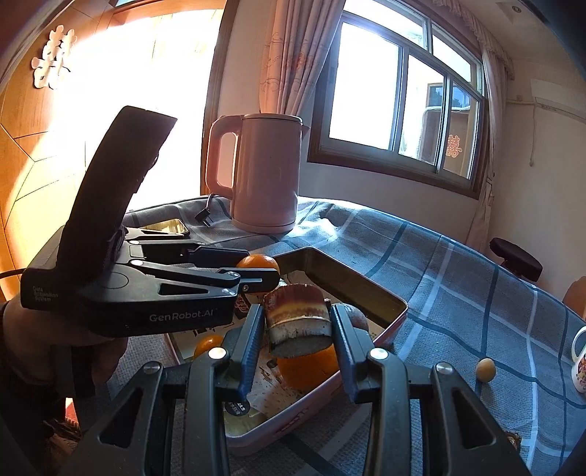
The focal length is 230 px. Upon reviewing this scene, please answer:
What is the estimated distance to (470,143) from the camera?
4.935 ft

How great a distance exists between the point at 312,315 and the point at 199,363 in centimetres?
5.6

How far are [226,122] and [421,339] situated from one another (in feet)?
1.527

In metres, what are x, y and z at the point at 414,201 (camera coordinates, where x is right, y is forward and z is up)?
(0.869, 1.462, 0.373)

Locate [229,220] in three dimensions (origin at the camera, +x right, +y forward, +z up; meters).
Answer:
(-0.143, 0.473, 0.069)

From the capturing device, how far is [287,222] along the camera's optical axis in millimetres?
446

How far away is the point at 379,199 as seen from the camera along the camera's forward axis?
4.473ft

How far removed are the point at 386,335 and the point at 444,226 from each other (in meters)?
1.997

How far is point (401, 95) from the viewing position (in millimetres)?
1116

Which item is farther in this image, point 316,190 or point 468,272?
point 316,190

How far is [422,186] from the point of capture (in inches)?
56.24

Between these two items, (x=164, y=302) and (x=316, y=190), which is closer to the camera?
(x=164, y=302)

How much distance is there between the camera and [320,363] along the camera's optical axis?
143 mm

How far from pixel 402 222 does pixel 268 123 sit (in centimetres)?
31.8

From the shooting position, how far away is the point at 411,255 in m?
0.359

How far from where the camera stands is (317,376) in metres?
0.140

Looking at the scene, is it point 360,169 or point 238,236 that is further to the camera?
point 360,169

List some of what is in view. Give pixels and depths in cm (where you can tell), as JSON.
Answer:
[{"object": "lone small round fruit", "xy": [485, 370]}, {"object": "pink kettle", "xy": [264, 171], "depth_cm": 39.5}]
